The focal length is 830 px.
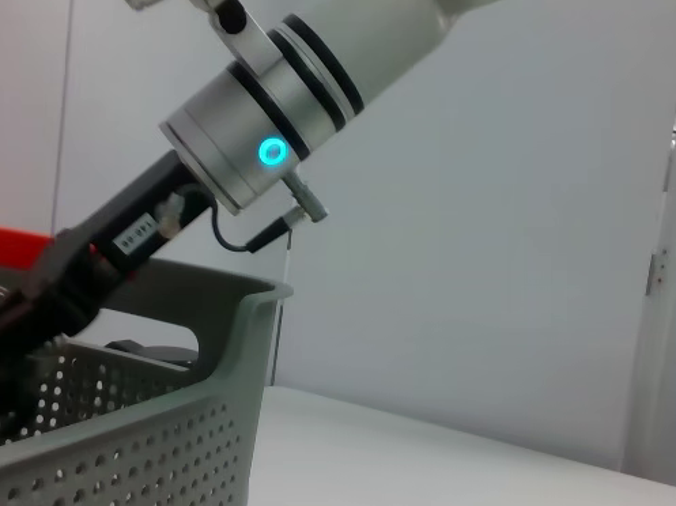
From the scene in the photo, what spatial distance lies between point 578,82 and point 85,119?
487mm

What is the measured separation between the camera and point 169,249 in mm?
752

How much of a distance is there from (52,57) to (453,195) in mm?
455

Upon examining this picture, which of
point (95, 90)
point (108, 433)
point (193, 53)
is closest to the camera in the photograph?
point (108, 433)

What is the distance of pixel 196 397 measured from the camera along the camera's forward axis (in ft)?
1.12

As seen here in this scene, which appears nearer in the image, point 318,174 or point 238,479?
point 238,479

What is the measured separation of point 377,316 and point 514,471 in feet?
0.75

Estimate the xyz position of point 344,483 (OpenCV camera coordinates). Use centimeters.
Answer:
(0.6, 19.5, 70.1)

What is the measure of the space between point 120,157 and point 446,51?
387 mm

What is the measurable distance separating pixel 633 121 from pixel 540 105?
90 millimetres

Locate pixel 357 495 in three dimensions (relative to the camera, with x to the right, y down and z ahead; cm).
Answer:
(1.5, 19.8, 67.7)

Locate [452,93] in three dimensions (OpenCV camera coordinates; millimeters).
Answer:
(121, -170, 883)

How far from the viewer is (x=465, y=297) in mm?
894

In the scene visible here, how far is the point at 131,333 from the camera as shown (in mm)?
727

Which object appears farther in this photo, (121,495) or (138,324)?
(138,324)

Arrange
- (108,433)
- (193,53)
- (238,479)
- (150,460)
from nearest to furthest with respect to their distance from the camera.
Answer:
(108,433) → (150,460) → (238,479) → (193,53)

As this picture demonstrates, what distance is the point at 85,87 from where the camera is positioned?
0.61 m

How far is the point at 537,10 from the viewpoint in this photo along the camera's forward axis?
2.779 feet

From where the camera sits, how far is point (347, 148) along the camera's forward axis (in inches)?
36.58

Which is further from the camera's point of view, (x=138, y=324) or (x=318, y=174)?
(x=318, y=174)

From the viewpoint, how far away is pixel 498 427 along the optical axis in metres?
0.89

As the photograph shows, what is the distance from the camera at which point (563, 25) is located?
2.756ft

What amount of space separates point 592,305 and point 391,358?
22.3cm
